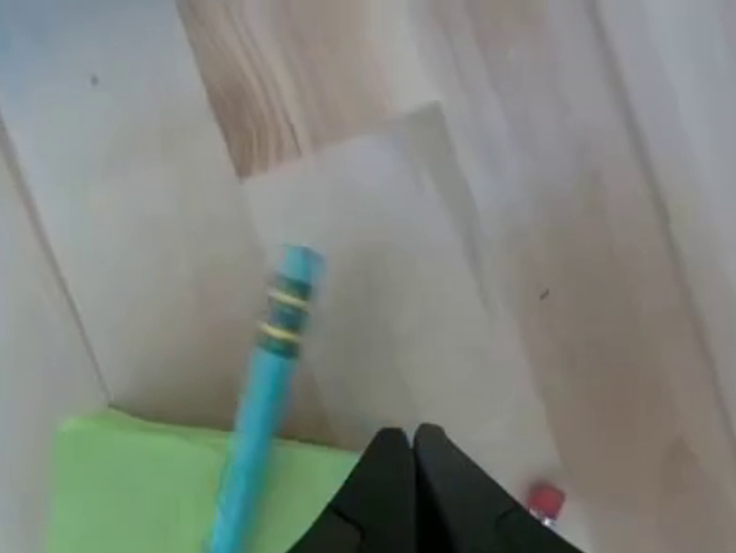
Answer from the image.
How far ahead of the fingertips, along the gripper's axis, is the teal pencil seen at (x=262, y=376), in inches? Around 0.9 in.
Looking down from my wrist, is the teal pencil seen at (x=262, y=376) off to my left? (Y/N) Y.
